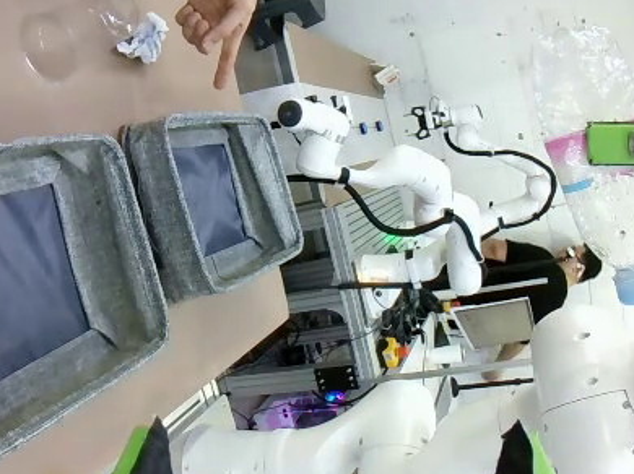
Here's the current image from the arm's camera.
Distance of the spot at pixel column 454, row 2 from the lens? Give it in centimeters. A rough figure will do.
It's 252 centimeters away.
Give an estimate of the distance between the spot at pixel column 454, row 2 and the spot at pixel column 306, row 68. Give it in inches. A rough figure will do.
I get 42 inches.
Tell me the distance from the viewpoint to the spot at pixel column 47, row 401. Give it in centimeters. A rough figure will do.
I'd estimate 47 centimeters.
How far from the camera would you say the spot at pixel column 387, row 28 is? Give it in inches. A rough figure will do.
104 inches, roughly.
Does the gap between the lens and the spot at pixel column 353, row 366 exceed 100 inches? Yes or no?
no
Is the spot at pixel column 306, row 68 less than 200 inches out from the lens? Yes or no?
yes
